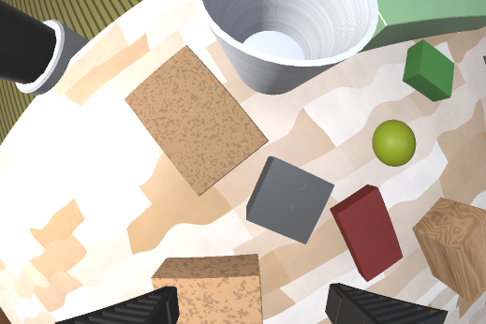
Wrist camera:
[request] Quick one: gripper-relative move to the block @ (287, 199), all three components?
[reply] Right: 0.025m, then up: 0.046m, then forward: 0.048m.
[request] Robot, how far forward along the gripper's pointing direction is the cup from your fingertips?
[reply] 0.062m.
[request] What lateral offset separates the cup from the gripper's fingertips?
[reply] Right: 0.030m.
[request] With 0.086m more along my pointing direction, would I still be short of the ball? Write 1 for yes and 0 for no.
[reply] 0
[request] Move the end effector until it points at the ball — how far in each direction, sideways and vertical?
[reply] Right: 0.112m, then up: 0.088m.
[request] Based on this wrist cam shot, is the box @ (211, 300) left of where the TCP is now? Write 1 for yes and 0 for no.
[reply] 1
[request] Is the box @ (211, 300) still farther away than 0.02m along the line the tool tip is pointing? Write 1 for yes and 0 for no.
[reply] 1
